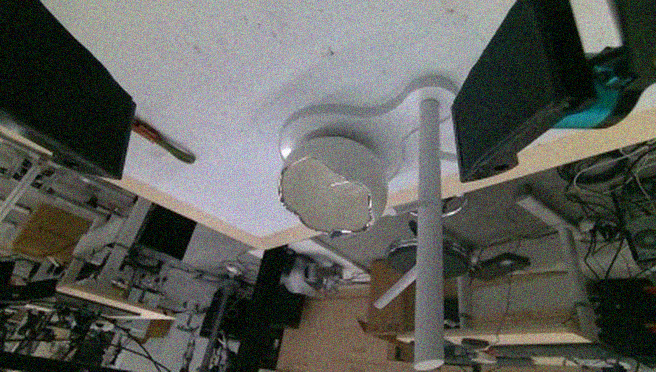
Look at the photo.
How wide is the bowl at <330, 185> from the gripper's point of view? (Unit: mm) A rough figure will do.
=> 131
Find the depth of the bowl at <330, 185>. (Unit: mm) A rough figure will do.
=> 452
